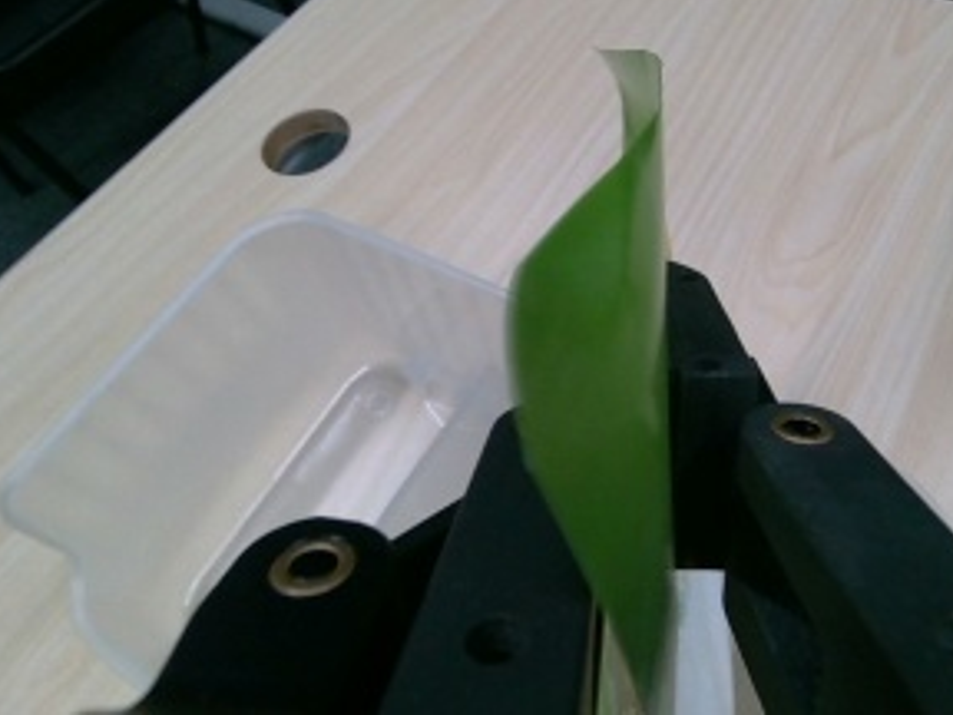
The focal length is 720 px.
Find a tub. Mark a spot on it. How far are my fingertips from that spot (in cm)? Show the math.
Where the fingertips would meet: at (649, 330), depth ≈ 11.2 cm
Tub: at (239, 418), depth ≈ 26.7 cm
Ahead = object depth − fingertip depth = 26.7 − 11.2 = 15.5 cm
Right of the fingertips ≈ -13.9 cm
Down from the fingertips ≈ 3.5 cm
Straight-line distance = √(ahead² + right² + down²) = √(15.5² + (-13.9)² + 3.5²) = 21.1 cm
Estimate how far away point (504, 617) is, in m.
0.053
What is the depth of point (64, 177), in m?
0.955
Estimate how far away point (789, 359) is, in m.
0.300
